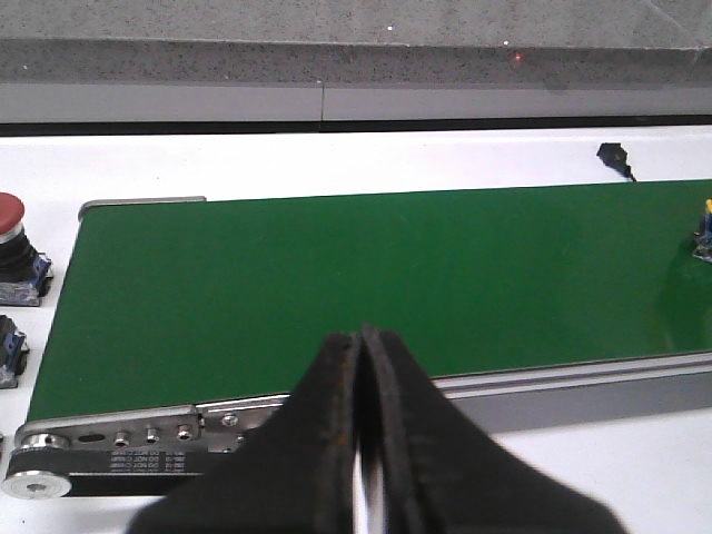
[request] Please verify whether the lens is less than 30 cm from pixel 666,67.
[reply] Nope
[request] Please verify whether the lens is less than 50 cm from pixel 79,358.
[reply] Yep
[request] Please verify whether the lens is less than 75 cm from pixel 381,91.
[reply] Yep
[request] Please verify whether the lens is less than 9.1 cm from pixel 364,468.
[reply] Nope
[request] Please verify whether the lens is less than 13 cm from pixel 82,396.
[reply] Nope
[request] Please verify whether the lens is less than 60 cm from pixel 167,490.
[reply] Yep
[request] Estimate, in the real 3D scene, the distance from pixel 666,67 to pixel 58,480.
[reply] Around 62.1 cm, point to point.
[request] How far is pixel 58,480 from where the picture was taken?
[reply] Roughly 24.4 cm from the viewpoint.
